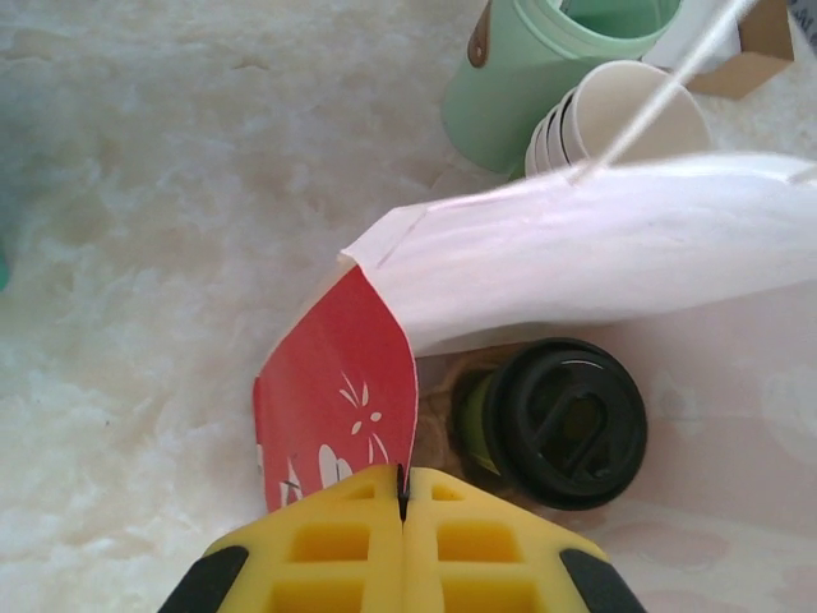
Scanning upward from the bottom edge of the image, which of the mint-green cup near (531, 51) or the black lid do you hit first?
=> The black lid.
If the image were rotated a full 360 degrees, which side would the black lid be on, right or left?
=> Right.
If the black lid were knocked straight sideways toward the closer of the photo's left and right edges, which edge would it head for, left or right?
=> Right.
